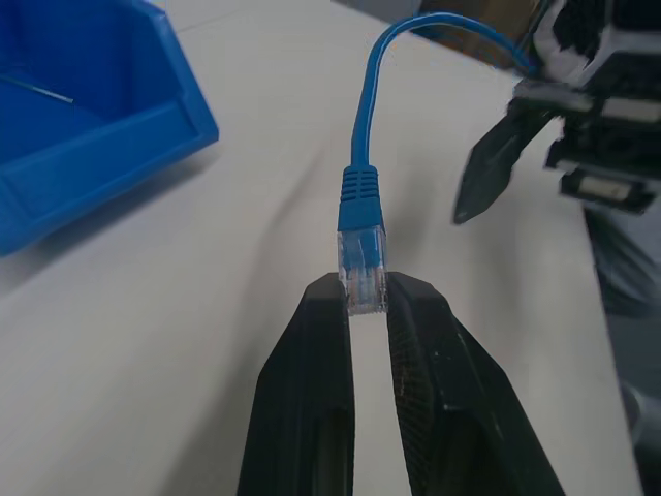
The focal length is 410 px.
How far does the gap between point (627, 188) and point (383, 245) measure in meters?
0.136

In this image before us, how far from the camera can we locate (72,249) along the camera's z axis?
0.182 m

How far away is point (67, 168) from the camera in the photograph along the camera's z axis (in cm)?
15.6

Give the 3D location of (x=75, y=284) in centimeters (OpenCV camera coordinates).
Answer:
(-10.9, 1.5, 17.2)

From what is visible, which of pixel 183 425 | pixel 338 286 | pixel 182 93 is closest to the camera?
pixel 338 286

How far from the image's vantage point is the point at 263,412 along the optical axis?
61 millimetres

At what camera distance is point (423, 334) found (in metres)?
0.069

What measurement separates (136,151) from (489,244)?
21.4 cm

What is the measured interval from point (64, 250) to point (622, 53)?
247 millimetres

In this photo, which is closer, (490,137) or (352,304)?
(352,304)

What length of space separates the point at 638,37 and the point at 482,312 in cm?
14.0

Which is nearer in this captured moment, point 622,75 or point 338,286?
point 338,286

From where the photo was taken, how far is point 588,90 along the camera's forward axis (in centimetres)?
16.3

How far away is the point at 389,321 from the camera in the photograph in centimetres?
8.8

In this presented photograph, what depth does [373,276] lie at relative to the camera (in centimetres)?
9.4

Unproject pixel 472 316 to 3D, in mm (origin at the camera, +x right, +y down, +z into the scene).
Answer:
(77, 37, 221)

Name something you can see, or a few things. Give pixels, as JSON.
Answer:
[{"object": "blue cable", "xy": [362, 222]}]

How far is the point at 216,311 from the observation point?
0.181m
